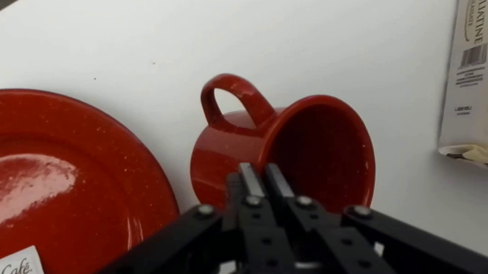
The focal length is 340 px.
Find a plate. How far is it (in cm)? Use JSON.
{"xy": [53, 182], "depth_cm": 28.3}
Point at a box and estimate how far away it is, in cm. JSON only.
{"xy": [467, 87], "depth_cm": 29.5}
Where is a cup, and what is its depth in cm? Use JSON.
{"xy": [222, 146], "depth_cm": 20.7}
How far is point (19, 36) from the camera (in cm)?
27.7
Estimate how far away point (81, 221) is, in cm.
28.7
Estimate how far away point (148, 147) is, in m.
0.29
